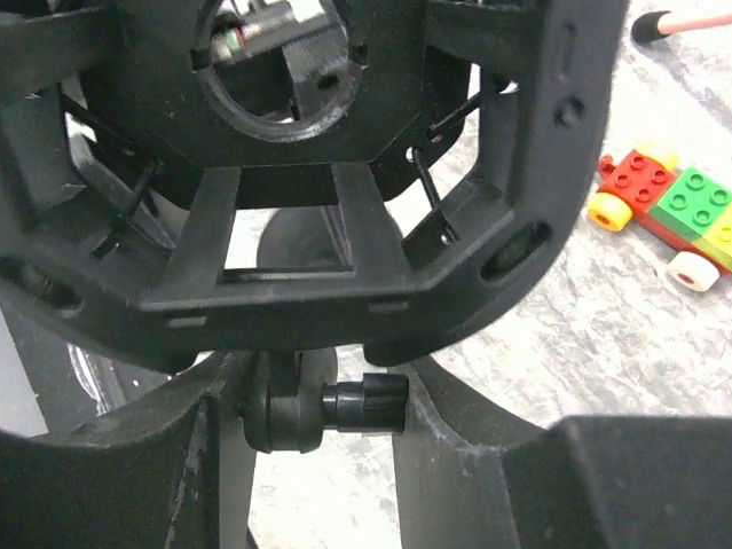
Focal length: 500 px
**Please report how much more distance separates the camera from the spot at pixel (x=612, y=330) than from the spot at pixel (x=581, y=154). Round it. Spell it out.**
twenty-eight centimetres

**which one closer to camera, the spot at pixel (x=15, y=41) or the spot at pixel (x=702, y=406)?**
the spot at pixel (x=15, y=41)

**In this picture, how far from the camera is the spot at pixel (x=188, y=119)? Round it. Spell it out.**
eleven centimetres

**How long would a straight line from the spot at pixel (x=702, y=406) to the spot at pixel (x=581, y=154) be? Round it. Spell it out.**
thirty-four centimetres

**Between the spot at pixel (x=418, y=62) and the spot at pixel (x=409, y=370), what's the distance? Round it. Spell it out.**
seven centimetres

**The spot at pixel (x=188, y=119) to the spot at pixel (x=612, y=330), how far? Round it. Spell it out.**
thirty-three centimetres

